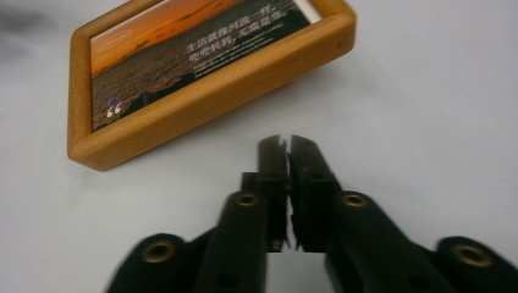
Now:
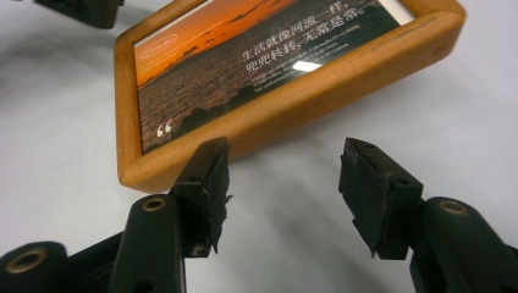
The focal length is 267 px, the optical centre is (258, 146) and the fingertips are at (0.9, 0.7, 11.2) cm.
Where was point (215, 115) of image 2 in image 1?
[160, 96]
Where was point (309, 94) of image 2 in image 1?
[237, 77]
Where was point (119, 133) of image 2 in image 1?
[70, 114]
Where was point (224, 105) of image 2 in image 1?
[168, 89]
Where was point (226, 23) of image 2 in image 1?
[175, 21]
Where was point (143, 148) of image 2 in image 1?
[93, 127]
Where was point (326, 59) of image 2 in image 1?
[254, 50]
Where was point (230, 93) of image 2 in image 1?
[174, 79]
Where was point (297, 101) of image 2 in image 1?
[227, 83]
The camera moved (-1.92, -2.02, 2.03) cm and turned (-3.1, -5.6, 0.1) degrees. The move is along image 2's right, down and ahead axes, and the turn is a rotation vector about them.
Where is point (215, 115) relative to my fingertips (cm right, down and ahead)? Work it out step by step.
Same point in image 1: (160, 96)
Lens distortion: small
Without the rotation = (160, 96) rotated by (3.1, 5.6, -0.1) degrees = (188, 83)
Parallax in y = 83 − 115 = -32 px
Pixels from centre = 83 − 146 = -63 px
Depth = (focal length × move down − pixels from centre × move ahead) / parallax = (267 × (-2.02) − (-63) × 2.03) / (-32) = (-539.34 − (-127.89)) / (-32) = -411.45 / (-32) = 12.9 cm
Right of the camera = (x − centre x) × depth / focal length = (215 − 258) × 12.9 / 267 = -2.1 cm
Down from the camera = (y − centre y) × depth / focal length = (115 − 146) × 12.9 / 267 = -1.5 cm
Offset = (right, down, depth) − fingertips = (-2.1, -1.5, 12.9) − (0.9, 0.7, 11.2) = (-3.0, -2.2, 1.7) cm
Between the fingers? no
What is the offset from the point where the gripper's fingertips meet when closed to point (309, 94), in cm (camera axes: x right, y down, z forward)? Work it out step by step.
Same point in image 1: (237, 77)
Lens distortion: small
Without the rotation = (237, 77) rotated by (3.1, 5.6, -0.1) degrees = (263, 62)
Parallax in x = 263 − 309 = -46 px
Pixels from centre = 263 − 258 = 5 px
Depth = (focal length × move right − pixels from centre × move ahead) / parallax = (267 × (-1.92) − 5 × 2.03) / (-46) = (-512.64 − 10.15) / (-46) = -522.79 / (-46) = 11.4 cm
Right of the camera = (x − centre x) × depth / focal length = (309 − 258) × 11.4 / 267 = 2.2 cm
Down from the camera = (y − centre y) × depth / focal length = (94 − 146) × 11.4 / 267 = -2.2 cm
Offset = (right, down, depth) − fingertips = (2.2, -2.2, 11.4) − (0.9, 0.7, 11.2) = (1.3, -2.9, 0.2) cm
Between the fingers? no
